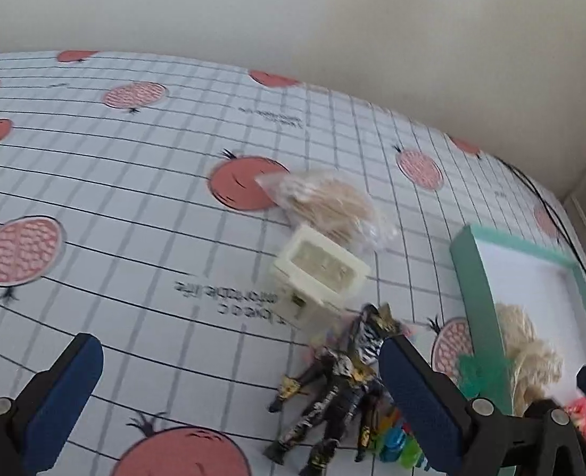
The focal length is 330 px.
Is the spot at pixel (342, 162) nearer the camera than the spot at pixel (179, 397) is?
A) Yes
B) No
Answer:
B
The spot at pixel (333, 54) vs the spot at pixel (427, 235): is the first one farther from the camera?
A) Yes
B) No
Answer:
A
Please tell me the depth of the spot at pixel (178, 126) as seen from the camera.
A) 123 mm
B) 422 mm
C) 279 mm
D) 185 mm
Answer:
C
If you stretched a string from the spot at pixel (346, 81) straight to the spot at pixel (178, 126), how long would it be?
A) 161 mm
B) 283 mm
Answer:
B
